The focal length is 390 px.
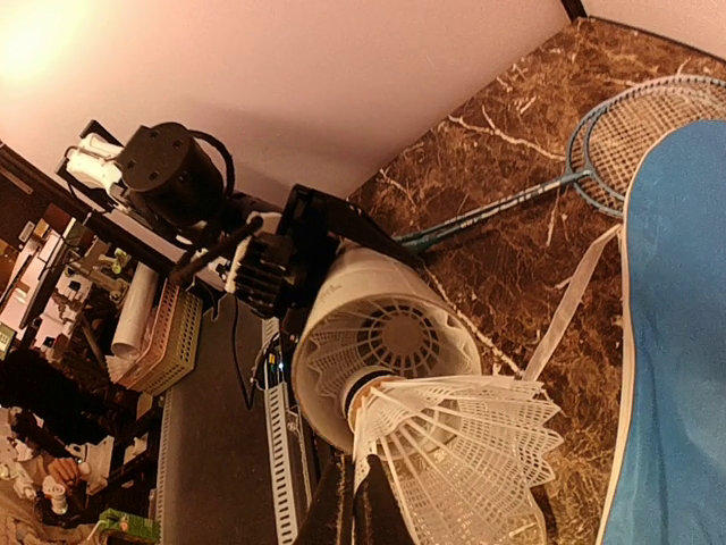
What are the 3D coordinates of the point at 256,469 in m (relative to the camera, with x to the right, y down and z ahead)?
(-0.137, 0.280, 0.498)

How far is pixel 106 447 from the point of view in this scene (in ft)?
2.783

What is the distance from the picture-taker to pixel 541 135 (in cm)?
47.3

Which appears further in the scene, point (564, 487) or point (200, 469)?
point (200, 469)

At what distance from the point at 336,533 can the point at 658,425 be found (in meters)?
0.281

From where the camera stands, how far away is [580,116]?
1.444 ft

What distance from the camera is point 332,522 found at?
0.063 m

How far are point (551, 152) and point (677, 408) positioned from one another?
35.4 centimetres

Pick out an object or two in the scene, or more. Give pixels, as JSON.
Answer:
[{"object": "white shuttlecock", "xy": [465, 449]}]

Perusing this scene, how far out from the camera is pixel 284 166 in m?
0.707

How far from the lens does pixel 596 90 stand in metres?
0.440

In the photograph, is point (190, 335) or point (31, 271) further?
point (31, 271)

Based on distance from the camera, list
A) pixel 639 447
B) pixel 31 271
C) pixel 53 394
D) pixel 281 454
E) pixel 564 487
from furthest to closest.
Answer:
pixel 31 271 → pixel 53 394 → pixel 281 454 → pixel 564 487 → pixel 639 447

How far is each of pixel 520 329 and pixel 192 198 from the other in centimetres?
32.0

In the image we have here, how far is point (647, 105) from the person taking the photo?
1.179 feet

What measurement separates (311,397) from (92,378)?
3511mm

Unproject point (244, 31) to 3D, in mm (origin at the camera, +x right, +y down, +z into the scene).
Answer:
(-177, -395, 535)

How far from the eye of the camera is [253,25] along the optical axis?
0.532 meters
